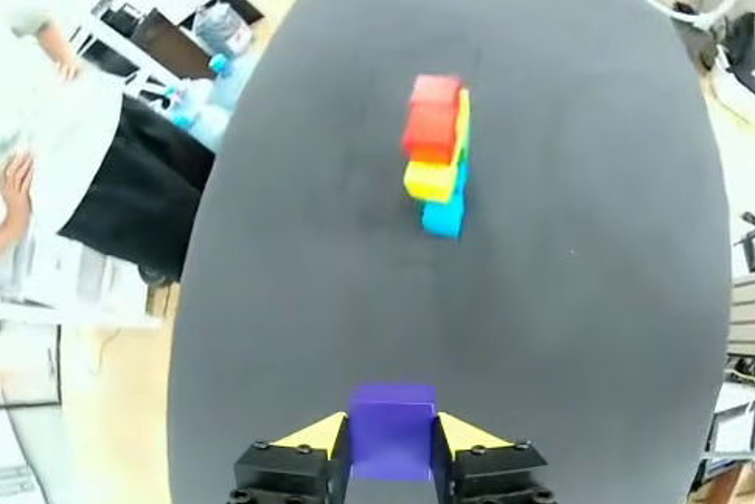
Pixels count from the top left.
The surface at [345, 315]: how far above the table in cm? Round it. about 0cm
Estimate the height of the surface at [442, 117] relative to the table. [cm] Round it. about 12cm
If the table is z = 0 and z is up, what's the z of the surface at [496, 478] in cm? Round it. about 22cm
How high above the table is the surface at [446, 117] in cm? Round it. about 12cm
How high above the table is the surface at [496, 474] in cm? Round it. about 22cm
